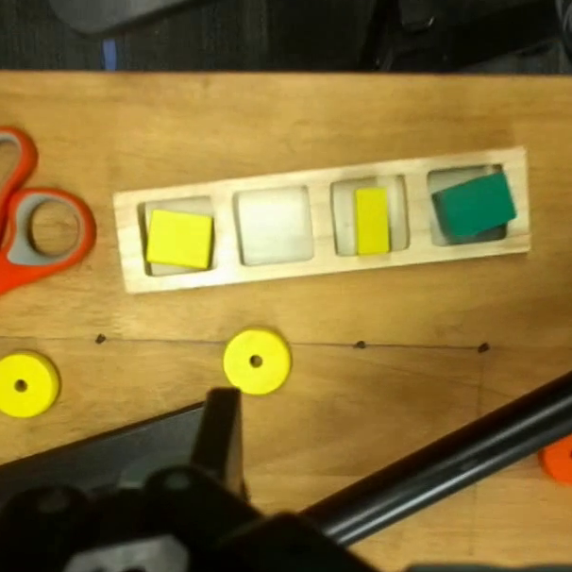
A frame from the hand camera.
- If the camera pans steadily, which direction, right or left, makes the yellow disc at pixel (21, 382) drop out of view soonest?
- Right.
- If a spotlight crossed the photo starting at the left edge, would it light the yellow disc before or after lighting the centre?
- Before.
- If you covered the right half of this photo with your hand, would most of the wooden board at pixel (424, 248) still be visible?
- No.
